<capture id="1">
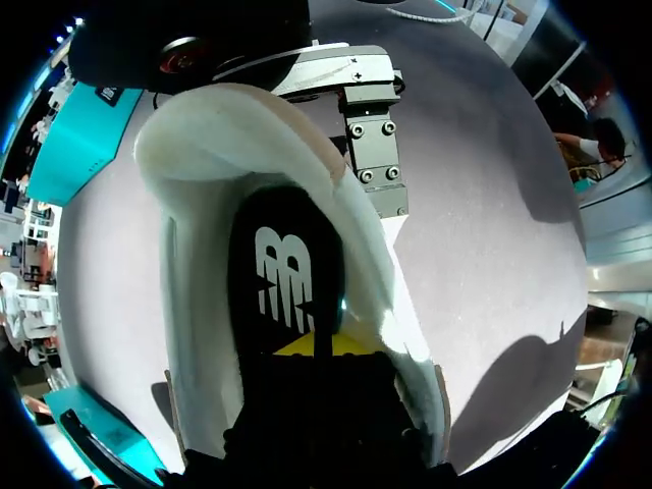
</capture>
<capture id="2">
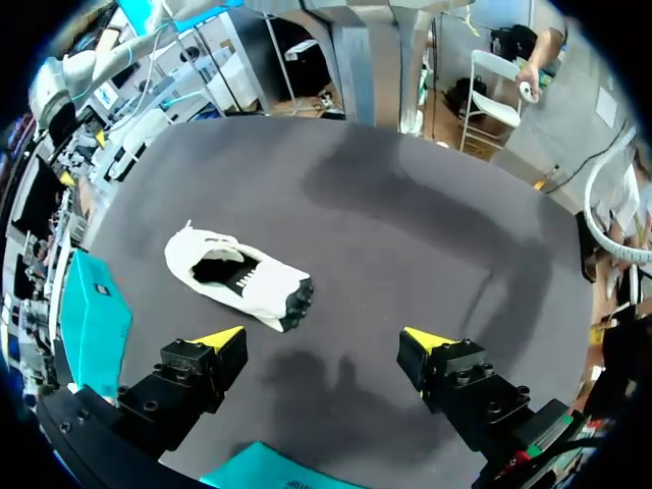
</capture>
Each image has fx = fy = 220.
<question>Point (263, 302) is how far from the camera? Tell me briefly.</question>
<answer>Maybe 22.2 cm.</answer>
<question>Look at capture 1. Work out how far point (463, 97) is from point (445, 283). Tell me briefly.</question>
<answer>~19.6 cm</answer>
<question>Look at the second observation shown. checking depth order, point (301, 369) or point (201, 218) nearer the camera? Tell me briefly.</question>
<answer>Point (301, 369).</answer>
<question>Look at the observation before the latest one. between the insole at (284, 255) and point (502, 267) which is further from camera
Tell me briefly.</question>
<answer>I think point (502, 267).</answer>
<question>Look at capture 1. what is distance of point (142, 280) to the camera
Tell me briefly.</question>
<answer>It's 15.2 cm away.</answer>
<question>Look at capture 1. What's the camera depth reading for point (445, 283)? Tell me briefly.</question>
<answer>13.4 cm.</answer>
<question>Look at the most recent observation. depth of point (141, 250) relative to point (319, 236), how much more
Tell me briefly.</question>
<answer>That's about 8.5 cm.</answer>
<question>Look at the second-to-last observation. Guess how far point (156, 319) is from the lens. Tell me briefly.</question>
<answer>Looks like 14.7 cm.</answer>
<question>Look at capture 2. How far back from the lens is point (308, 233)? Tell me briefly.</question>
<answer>It's roughly 34.5 cm from the lens.</answer>
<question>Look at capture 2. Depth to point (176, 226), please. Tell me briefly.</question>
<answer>Roughly 41.8 cm from the viewpoint.</answer>
